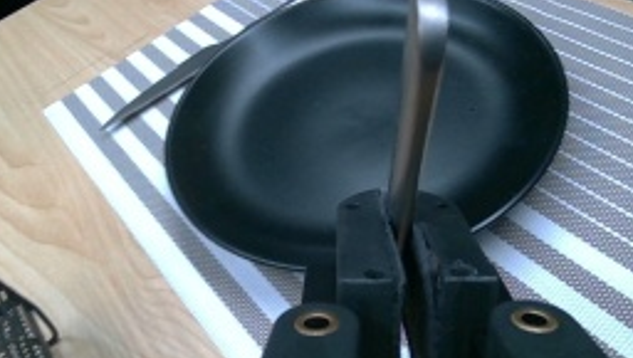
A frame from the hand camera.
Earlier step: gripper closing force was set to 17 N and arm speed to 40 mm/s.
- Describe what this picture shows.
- A gripper holds a metal utensil over a dark plate on a striped placemat, with another utensil lying to the left on a wooden table.
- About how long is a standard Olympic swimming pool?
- A standard Olympic swimming pool is 50 metres long.
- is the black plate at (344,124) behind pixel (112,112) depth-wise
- no
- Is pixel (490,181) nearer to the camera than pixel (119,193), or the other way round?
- pixel (490,181)
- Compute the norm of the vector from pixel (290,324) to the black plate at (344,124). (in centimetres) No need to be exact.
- 24 cm
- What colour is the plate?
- The plate is black.
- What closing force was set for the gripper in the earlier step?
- 17 N
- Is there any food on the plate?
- No, it's empty.
